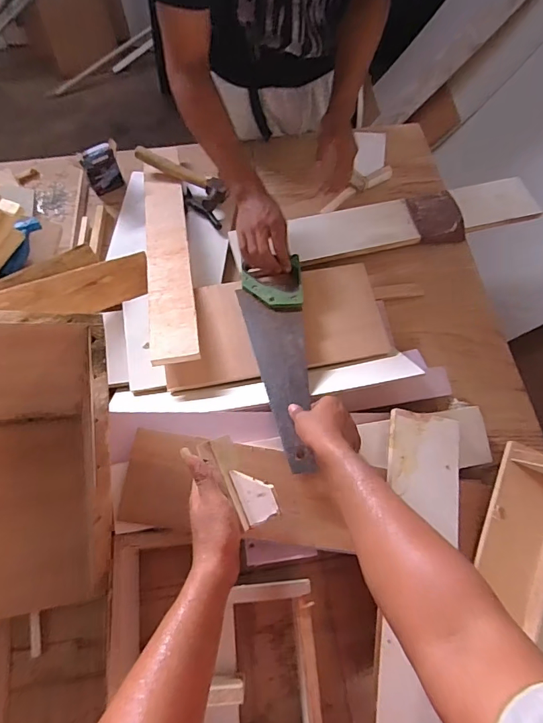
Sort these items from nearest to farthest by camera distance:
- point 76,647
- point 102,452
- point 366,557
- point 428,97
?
point 366,557 → point 102,452 → point 76,647 → point 428,97

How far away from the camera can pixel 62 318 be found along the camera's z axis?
0.541 m

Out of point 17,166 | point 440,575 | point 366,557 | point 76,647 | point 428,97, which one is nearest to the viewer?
point 440,575

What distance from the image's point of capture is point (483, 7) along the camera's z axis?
1.509 m

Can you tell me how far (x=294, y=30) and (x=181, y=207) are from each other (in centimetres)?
38.6

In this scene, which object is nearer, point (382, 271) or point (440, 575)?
point (440, 575)

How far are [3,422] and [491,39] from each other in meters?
1.868

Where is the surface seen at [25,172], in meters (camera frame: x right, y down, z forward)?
(-0.567, -0.436, 1.027)

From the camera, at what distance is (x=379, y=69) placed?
2.172 meters

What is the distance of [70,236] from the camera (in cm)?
97.5

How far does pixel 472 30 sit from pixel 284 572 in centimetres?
184.4

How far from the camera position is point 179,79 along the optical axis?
2.571ft

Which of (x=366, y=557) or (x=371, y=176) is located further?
(x=371, y=176)

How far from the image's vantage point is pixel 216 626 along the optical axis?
418mm

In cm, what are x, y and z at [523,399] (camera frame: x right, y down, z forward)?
(45.2, 6.8, 79.3)

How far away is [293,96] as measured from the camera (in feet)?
3.228

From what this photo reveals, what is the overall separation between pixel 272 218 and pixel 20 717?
2.763 ft

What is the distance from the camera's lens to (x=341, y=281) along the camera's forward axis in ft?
2.749

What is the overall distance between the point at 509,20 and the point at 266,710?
1.980 meters

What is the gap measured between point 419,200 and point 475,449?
0.518m

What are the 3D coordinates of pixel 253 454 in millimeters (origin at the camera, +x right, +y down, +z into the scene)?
(-25, 130, 617)

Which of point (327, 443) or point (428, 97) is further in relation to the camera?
point (428, 97)

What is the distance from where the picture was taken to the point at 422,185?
1.010 meters
